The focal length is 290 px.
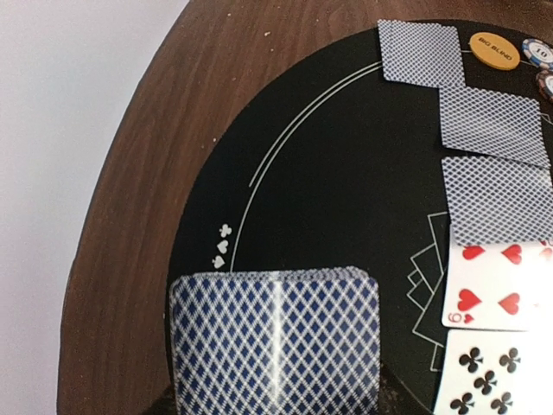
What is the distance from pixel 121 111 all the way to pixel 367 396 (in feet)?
1.15

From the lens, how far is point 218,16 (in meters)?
0.30

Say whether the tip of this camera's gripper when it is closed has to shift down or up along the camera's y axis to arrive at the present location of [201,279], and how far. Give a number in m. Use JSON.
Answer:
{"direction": "up", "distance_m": 0.038}

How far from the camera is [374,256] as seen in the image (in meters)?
0.16

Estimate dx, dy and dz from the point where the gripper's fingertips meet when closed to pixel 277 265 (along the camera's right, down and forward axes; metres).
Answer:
(-0.005, -0.022, 0.086)

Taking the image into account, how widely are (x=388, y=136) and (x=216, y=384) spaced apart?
181 mm

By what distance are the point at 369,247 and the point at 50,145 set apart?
29.3 cm

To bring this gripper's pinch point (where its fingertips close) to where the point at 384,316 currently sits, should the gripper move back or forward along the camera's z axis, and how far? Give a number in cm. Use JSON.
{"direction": "forward", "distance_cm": 5.8}

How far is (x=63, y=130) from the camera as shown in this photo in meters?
0.22

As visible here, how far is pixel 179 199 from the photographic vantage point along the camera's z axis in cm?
22.1

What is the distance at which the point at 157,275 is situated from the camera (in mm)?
204

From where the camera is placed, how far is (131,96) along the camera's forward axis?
296 mm

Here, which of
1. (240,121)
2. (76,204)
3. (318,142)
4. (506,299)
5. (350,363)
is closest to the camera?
(350,363)

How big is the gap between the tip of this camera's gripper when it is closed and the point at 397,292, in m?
0.09

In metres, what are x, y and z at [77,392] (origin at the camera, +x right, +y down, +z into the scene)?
(-0.195, 0.166, 0.191)

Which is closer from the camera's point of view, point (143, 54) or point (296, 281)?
point (296, 281)

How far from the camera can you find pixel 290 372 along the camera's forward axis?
0.06 m

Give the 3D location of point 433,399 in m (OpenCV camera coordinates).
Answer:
(0.084, 0.103, 0.127)

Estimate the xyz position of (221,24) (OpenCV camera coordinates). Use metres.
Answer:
(-0.076, -0.232, 0.295)

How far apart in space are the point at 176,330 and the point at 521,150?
0.728ft

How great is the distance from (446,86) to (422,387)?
0.21 metres

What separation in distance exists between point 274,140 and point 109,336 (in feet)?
0.69

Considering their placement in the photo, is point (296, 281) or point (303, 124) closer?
point (296, 281)

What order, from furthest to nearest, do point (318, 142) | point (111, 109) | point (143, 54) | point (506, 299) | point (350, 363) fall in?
point (143, 54), point (111, 109), point (318, 142), point (506, 299), point (350, 363)

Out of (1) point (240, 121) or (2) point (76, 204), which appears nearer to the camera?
(1) point (240, 121)

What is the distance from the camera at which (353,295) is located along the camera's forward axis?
0.07 m

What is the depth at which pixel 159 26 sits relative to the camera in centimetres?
31.6
